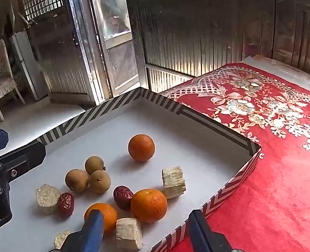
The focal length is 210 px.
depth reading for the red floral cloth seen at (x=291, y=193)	193 millimeters.
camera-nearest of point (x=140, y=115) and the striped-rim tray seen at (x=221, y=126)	The striped-rim tray seen at (x=221, y=126).
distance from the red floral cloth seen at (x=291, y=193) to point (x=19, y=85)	3149 millimeters.
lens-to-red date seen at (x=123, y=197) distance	191 millimeters.
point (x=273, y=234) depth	158 millimeters.
